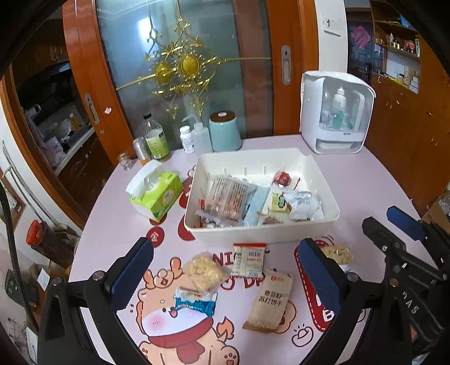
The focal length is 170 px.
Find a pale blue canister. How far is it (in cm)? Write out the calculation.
Position in the image: (225, 131)
Opposite edges: (209, 133), (238, 129)
Size in the image = sqrt((238 - 209)^2 + (133 - 129)^2) = 29 px
Actual size: about 10.0 cm
Distance from the camera = focal length * actual size / size in the image = 170 * 10.0 / 29 = 58.6 cm
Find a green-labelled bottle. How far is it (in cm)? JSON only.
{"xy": [156, 138], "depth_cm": 56.7}
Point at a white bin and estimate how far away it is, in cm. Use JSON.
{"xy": [253, 233], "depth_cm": 31.9}
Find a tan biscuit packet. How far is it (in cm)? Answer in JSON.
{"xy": [269, 303], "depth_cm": 26.2}
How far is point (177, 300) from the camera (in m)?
0.282
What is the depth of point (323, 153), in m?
0.560
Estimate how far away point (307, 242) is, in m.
0.098
